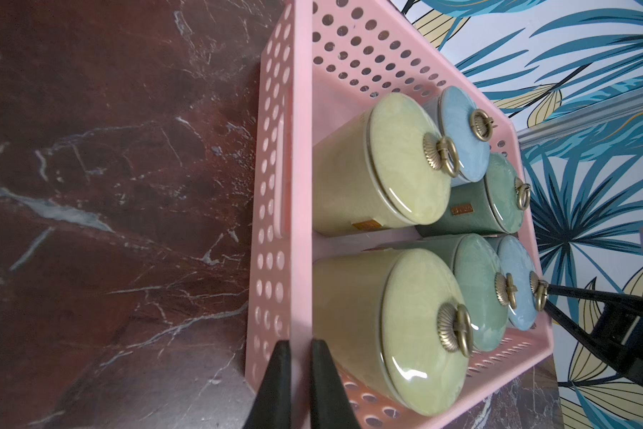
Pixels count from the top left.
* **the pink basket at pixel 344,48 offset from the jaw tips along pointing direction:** 7in
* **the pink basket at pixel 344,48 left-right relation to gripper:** Right
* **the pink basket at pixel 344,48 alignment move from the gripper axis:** Right 1in, up 4in
